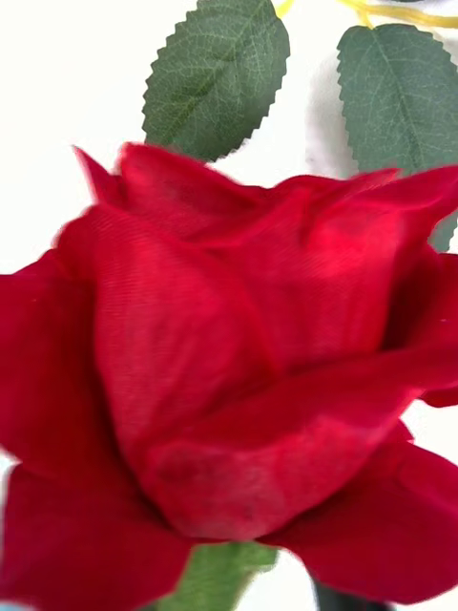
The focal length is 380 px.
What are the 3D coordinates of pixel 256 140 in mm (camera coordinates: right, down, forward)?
(8, -43, 97)

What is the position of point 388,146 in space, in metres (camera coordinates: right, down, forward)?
(0.040, -0.039, 0.090)

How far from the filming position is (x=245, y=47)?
85mm

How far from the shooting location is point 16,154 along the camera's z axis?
102 mm

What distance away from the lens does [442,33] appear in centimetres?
8.9

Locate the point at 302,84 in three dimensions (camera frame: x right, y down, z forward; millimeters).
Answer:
(20, -56, 94)

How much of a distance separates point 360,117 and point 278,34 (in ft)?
0.09

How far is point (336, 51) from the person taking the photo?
3.65 inches

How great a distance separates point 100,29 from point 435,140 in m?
0.09

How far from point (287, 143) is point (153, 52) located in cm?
4.3

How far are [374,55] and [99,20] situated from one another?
71 mm

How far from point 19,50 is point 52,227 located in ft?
0.16

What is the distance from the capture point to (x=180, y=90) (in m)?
0.09

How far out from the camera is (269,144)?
0.10 m

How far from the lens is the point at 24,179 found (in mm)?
103

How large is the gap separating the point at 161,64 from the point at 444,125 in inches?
2.68

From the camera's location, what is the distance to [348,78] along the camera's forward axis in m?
0.09

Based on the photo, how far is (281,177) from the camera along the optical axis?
97 millimetres
